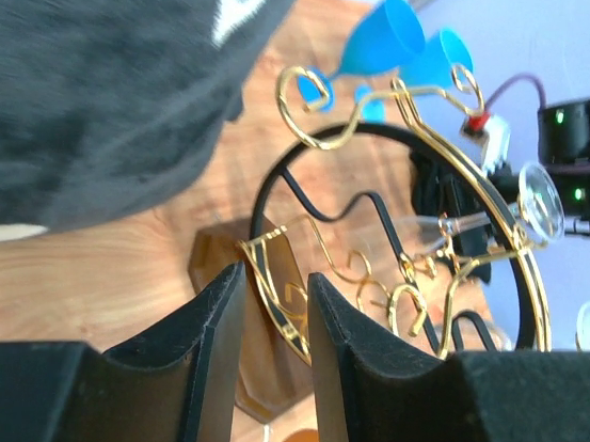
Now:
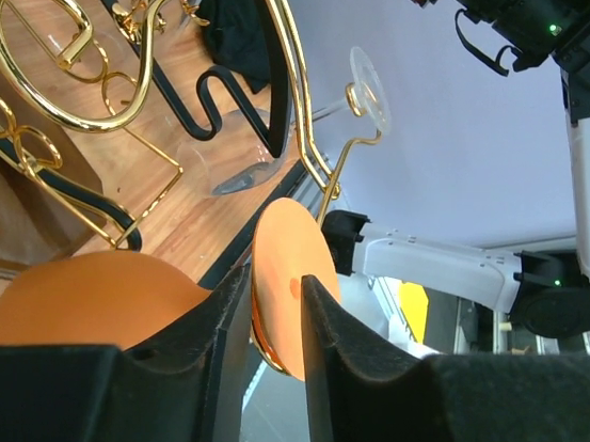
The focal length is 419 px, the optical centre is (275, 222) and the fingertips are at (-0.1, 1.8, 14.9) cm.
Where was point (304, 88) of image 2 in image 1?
[545, 323]
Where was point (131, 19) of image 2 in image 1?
[411, 265]
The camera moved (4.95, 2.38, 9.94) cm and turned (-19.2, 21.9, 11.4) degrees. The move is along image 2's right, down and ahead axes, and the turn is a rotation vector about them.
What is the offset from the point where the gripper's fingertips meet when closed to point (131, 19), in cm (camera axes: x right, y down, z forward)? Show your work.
Match in image 1: (411, 265)
Lens distortion: small
Corrected for the turn = (411, 265) rotated by (19.2, -21.9, -11.4) degrees = (239, 112)
Parallax in x = 239 - 131 = 108 px
Pixels from centre = 239 - 275 = -36 px
Depth = (focal length × move right - pixels from centre × move ahead) / parallax = (419 × 4.95 - (-36) × 9.94) / 108 = (2074.05 - (-357.84)) / 108 = 2431.89 / 108 = 22.5 cm
Right of the camera = (x - centre x) × depth / focal length = (131 - 275) × 22.5 / 419 = -7.7 cm
Down from the camera = (y - centre y) × depth / focal length = (19 - 222) × 22.5 / 419 = -10.9 cm
From the fingertips = (right, down, depth) - fingertips = (-7.7, -10.9, 22.5) - (-0.1, 1.8, 14.9) = (-7.6, -12.7, 7.6) cm
Between the fingers? no
